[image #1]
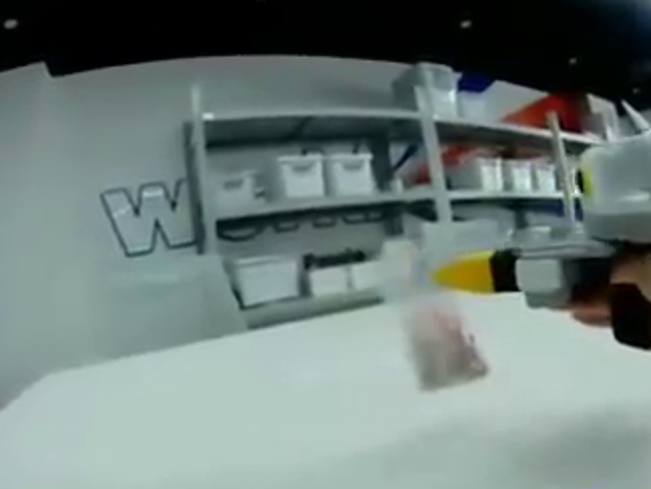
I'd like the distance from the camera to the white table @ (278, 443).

0.37 meters.

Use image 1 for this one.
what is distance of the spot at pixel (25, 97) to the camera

2.33 meters.

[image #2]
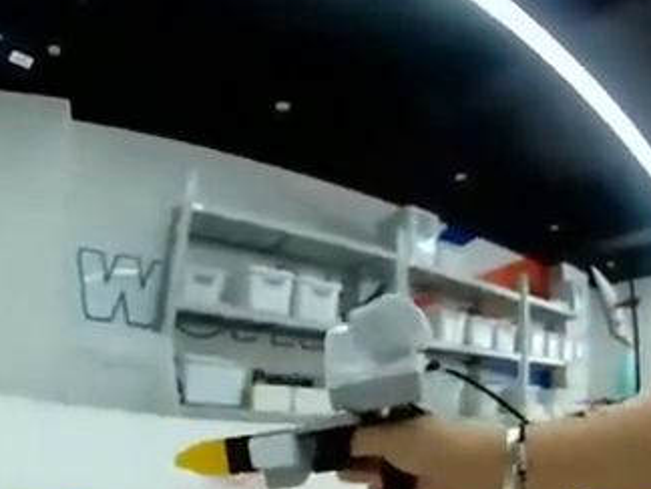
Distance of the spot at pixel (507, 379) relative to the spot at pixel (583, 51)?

2.96 meters.

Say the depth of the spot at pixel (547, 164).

3.27 meters.

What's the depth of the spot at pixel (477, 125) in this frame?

2.98 meters.

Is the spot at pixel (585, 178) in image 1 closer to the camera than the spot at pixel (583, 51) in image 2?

Yes.

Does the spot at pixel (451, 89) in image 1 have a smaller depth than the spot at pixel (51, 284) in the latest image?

No.

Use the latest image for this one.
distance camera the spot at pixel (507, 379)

3.68 meters.

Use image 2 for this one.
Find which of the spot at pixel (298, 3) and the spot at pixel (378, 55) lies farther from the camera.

The spot at pixel (378, 55).

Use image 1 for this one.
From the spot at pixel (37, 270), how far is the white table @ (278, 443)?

2.66 meters.

